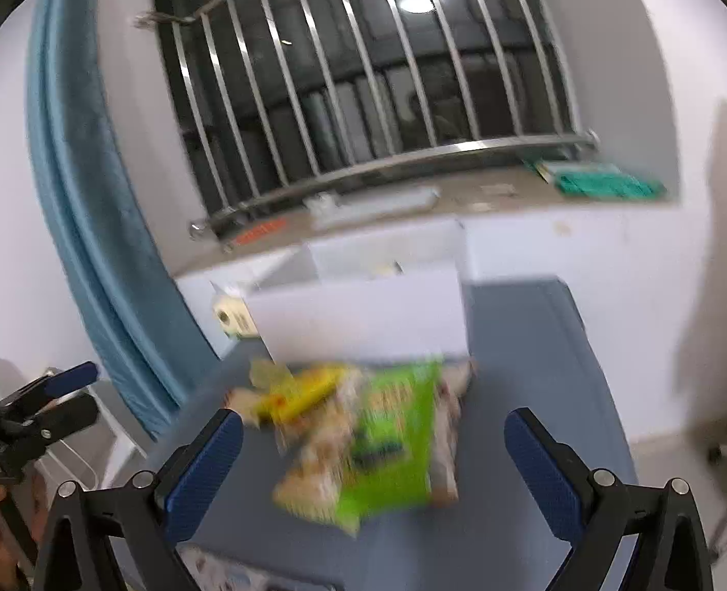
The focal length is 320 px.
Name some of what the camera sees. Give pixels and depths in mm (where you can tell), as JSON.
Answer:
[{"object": "green pack", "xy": [394, 437], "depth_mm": 218}, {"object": "yellow pack", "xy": [299, 391], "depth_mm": 318}, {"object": "blue curtain", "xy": [99, 233]}, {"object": "white box", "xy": [372, 321], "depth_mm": 375}]

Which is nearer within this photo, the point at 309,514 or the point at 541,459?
the point at 541,459

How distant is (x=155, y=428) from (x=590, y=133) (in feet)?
5.64

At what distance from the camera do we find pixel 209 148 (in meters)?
0.92

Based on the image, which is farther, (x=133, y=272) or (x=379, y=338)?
(x=133, y=272)

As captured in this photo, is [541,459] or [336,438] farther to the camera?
[336,438]

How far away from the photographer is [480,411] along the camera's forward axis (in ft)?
0.93

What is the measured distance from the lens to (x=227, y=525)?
22.4 centimetres

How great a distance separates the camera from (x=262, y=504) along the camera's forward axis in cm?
24.4

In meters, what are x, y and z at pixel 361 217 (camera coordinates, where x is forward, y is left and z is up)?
(0.644, 0.005, 0.163)

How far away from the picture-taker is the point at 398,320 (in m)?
0.36

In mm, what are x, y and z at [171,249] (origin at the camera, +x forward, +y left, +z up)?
(807, 567, 147)

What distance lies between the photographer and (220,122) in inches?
38.25

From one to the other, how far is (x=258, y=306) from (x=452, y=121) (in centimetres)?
77.3

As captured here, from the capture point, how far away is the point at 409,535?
191 millimetres

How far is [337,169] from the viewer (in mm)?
966

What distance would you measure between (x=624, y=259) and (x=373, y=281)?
0.47m

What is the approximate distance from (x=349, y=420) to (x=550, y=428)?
19.0 cm
